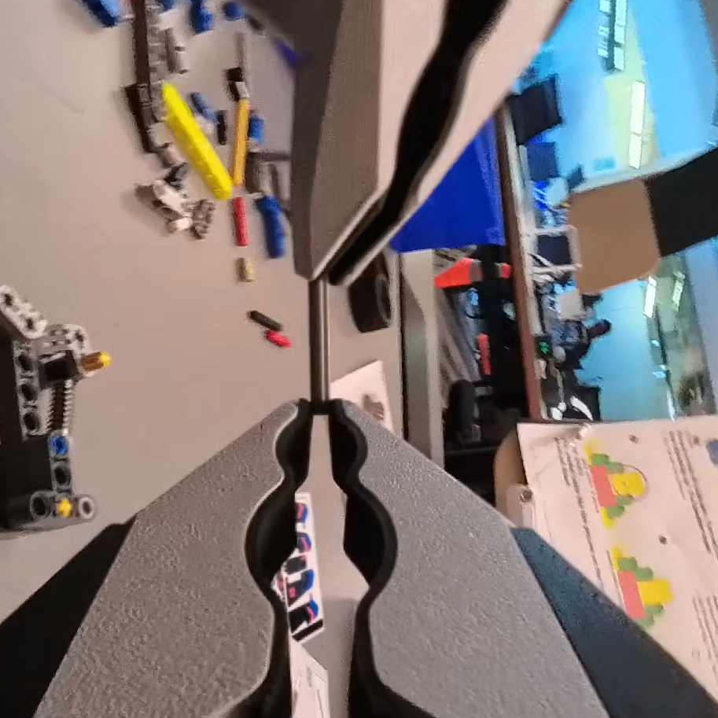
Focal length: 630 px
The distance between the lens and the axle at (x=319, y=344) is 14.6 centimetres.
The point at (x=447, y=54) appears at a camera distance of 13.7 centimetres.
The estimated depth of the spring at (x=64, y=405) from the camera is 17.6 centimetres.
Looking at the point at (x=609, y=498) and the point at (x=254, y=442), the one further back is the point at (x=609, y=498).
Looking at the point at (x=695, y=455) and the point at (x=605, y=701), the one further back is the point at (x=695, y=455).
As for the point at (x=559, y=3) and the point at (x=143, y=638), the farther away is the point at (x=559, y=3).
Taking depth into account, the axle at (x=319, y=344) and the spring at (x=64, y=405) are 8.2 centimetres apart.
